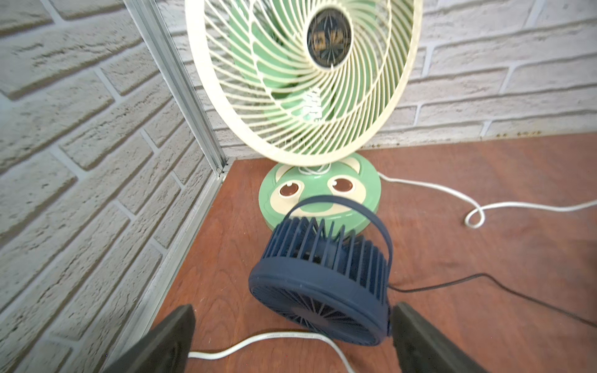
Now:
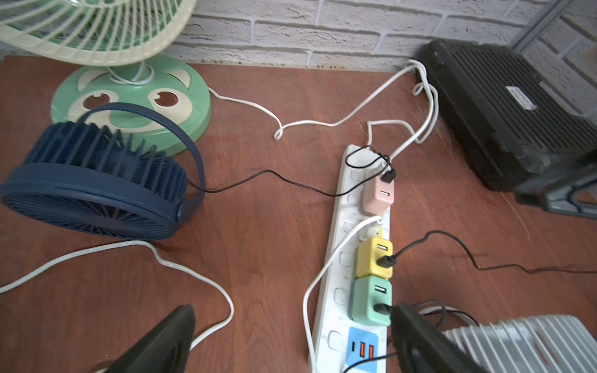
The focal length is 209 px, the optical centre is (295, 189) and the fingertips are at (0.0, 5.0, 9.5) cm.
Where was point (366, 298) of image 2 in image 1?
out of view
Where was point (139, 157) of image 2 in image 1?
[340, 246]
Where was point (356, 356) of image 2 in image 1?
out of view
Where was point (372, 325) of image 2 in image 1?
out of view
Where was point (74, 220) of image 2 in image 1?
[285, 308]
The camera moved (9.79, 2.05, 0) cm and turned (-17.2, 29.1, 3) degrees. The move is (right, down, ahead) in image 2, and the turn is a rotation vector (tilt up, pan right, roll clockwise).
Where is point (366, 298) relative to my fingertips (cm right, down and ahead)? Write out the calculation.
Same point in image 1: out of view, so can't triangulate
Estimated depth ≈ 21.0 cm
Right of the camera ≈ 7.2 cm
Down from the camera ≈ 10.3 cm
Offset = (right, down, depth) − fingertips = (7.2, 10.3, 21.0) − (0.0, 5.0, 9.5) = (7.2, 5.3, 11.5) cm
Between the fingers? no
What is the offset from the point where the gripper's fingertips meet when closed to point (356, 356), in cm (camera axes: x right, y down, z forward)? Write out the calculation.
Same point in image 1: out of view, so can't triangulate
Estimated depth ≈ 21.9 cm
Right of the camera ≈ 6.5 cm
Down from the camera ≈ 16.4 cm
Offset = (right, down, depth) − fingertips = (6.5, 16.4, 21.9) − (0.0, 5.0, 9.5) = (6.5, 11.4, 12.4) cm
Between the fingers? no
